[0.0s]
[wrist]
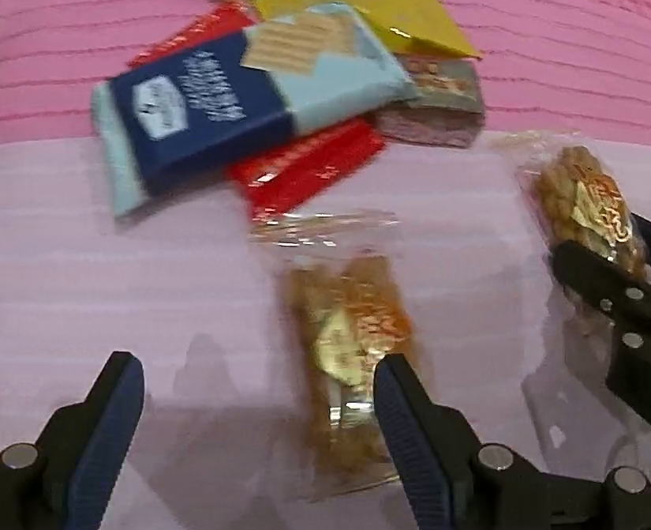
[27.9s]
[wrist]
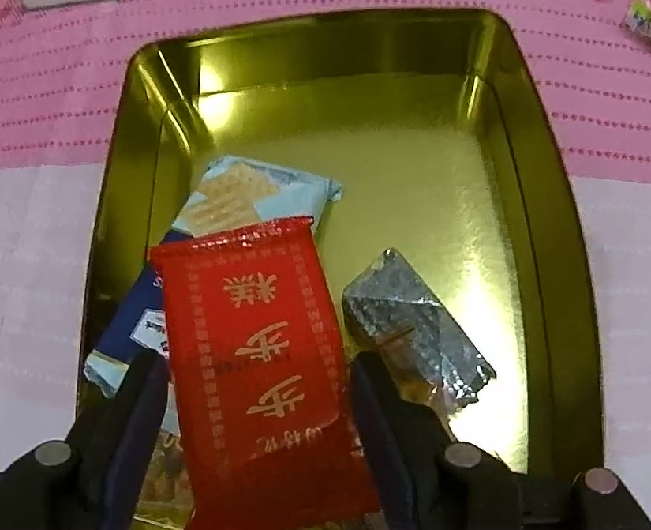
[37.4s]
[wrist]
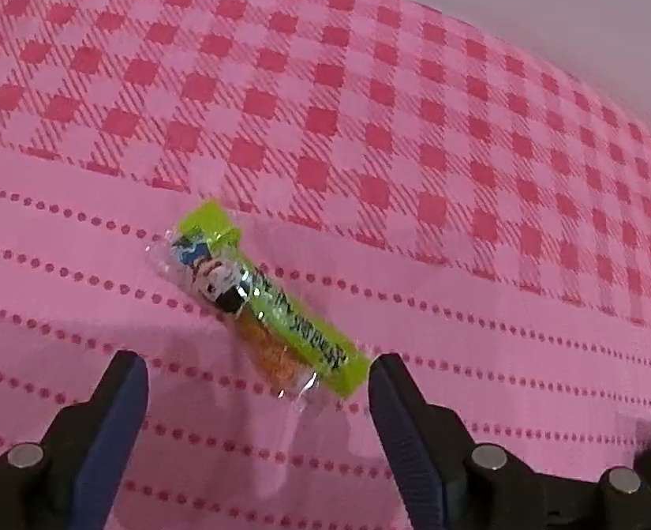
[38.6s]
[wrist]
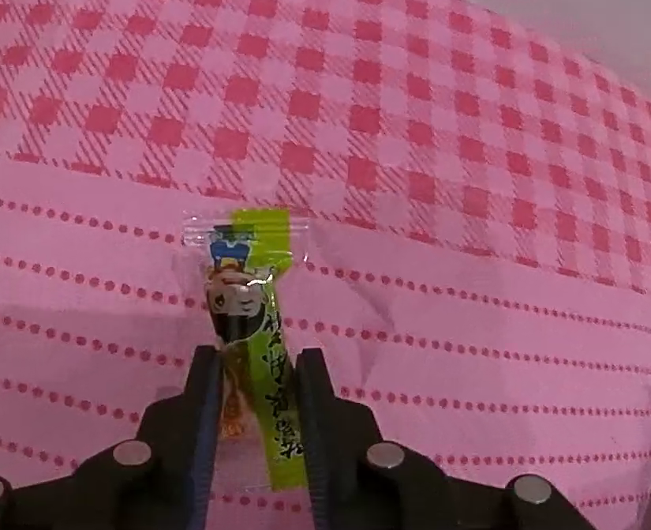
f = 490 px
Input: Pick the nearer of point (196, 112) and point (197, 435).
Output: Point (197, 435)
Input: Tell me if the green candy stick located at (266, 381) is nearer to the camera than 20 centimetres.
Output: Yes
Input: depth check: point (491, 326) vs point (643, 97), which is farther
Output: Point (643, 97)
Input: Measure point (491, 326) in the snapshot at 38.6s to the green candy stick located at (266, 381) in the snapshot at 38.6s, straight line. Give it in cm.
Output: 10.3 centimetres
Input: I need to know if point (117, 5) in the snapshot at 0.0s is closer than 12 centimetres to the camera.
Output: No
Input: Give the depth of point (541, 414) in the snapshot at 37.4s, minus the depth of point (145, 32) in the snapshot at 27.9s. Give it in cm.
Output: -9.2 centimetres
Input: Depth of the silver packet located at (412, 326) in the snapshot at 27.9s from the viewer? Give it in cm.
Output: 16.1 centimetres
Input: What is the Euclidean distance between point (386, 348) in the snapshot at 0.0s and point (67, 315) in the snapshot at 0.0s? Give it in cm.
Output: 11.4 centimetres
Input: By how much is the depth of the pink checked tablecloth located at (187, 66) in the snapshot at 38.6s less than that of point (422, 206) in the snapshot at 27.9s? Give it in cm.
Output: 3.4 centimetres
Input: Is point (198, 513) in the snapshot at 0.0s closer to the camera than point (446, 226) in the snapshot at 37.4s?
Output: Yes
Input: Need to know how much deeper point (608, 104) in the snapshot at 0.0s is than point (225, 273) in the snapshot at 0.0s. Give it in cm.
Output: 7.1 centimetres
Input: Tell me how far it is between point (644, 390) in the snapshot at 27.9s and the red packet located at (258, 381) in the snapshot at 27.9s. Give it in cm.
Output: 16.9 centimetres
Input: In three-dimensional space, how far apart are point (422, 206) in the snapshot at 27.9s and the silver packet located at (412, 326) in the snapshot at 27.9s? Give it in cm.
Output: 7.1 centimetres
